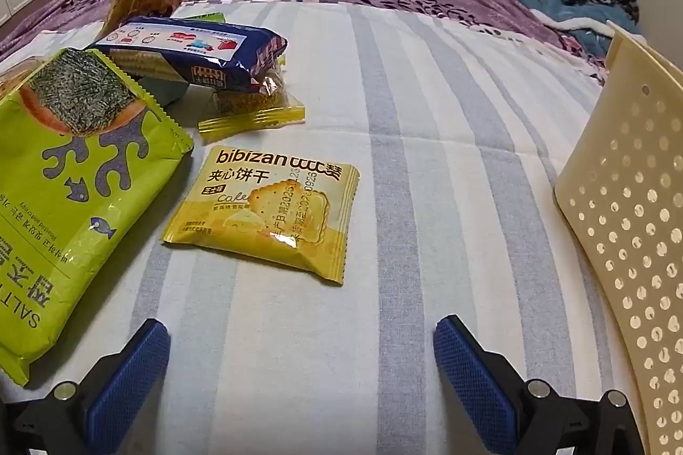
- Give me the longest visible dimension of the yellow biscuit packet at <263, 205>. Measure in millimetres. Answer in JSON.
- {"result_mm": 71}
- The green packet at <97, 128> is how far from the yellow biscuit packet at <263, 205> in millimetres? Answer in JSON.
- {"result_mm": 78}
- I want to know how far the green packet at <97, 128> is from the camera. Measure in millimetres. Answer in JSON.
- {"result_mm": 112}
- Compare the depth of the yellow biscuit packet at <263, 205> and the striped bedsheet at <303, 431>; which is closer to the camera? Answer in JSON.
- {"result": "striped bedsheet"}
